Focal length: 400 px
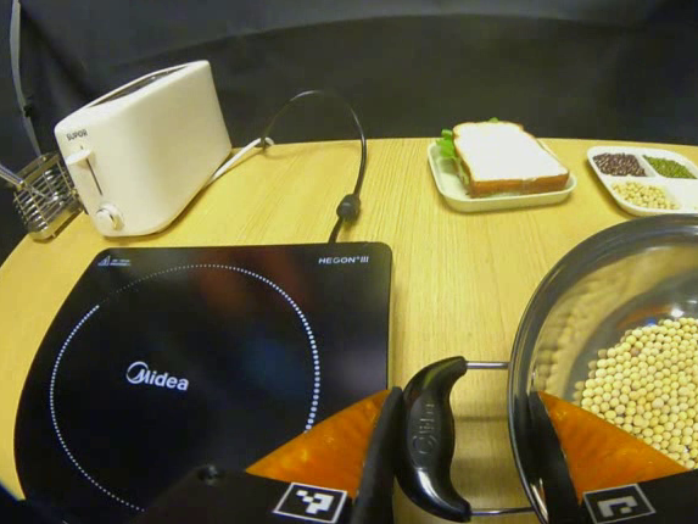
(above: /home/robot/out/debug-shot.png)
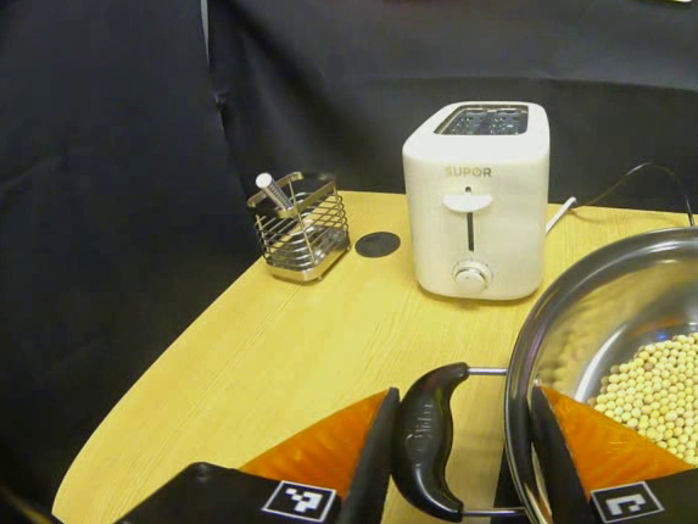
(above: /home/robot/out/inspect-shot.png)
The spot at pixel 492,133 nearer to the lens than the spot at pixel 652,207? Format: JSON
{"answer": true}

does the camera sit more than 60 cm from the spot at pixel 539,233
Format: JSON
{"answer": false}

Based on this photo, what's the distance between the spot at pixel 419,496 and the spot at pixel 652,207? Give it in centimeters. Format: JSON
{"answer_cm": 61.2}

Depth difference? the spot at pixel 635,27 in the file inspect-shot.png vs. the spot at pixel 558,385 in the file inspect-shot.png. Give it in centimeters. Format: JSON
{"answer_cm": 16.9}

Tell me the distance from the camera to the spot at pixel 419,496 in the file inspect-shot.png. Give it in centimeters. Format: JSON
{"answer_cm": 10.3}

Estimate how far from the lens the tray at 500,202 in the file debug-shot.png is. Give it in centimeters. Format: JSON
{"answer_cm": 32.8}

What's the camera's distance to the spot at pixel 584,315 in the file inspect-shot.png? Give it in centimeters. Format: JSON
{"answer_cm": 18.4}

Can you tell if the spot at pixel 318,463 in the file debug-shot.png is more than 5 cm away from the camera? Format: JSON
{"answer": true}

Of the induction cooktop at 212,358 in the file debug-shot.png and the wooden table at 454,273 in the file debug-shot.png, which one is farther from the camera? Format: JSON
{"answer": "wooden table"}

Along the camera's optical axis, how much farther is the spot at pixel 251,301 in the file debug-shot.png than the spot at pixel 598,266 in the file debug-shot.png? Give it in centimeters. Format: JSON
{"answer_cm": 5.3}

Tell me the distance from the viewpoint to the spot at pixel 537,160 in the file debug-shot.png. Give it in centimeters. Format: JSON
{"answer_cm": 33.3}

